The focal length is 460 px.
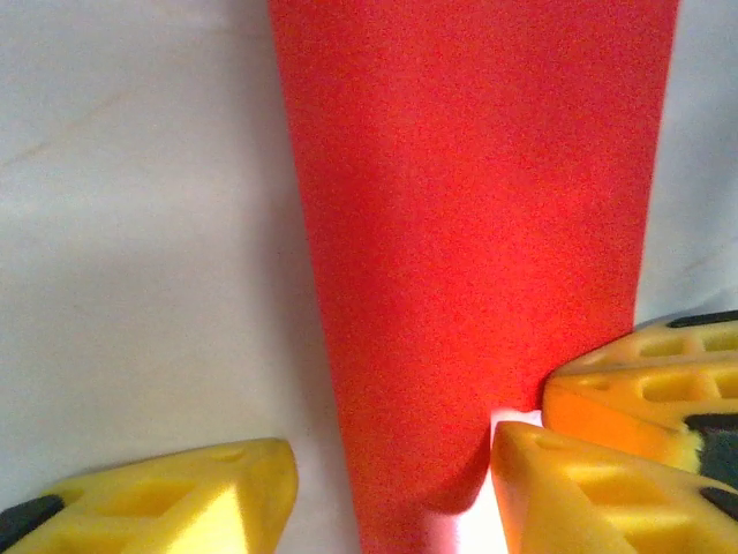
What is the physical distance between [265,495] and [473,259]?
58mm

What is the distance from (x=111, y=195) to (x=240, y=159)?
0.72 inches

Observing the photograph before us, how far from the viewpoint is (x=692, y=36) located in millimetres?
97

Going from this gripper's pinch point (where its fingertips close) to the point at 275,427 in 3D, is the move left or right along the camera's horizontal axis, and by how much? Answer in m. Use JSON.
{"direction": "left", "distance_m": 0.020}

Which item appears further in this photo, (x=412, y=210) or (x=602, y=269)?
(x=602, y=269)

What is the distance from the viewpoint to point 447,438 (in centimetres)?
9.8

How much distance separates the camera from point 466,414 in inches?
3.92

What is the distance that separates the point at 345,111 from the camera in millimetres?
67

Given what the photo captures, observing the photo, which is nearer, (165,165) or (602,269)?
(165,165)

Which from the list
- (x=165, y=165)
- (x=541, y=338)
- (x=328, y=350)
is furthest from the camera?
(x=541, y=338)

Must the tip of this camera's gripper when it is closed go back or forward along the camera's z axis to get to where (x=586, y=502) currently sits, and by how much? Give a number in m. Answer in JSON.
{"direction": "back", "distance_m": 0.033}

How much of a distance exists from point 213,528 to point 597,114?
10.1 centimetres

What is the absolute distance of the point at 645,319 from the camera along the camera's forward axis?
0.13 meters

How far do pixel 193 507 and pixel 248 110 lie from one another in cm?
5.7

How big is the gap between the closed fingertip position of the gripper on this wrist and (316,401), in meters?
0.02

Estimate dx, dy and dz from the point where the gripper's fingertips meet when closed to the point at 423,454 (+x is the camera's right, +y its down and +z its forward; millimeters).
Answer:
(10, 3, 4)

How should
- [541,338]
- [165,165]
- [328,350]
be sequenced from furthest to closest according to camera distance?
[541,338] > [328,350] > [165,165]

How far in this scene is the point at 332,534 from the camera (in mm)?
103

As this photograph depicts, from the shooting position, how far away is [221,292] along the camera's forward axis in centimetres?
7.3

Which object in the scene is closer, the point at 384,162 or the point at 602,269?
the point at 384,162

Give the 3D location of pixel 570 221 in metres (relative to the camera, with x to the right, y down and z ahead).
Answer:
(0.043, -0.012, 0.098)

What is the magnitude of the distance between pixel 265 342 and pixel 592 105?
77mm

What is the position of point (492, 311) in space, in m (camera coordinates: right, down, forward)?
(0.026, 0.007, 0.096)

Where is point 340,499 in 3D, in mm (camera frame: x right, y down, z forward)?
(-6, 50, 100)

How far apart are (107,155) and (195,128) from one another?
1.2 centimetres

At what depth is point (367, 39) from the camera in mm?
65

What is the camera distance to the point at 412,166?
0.07 m
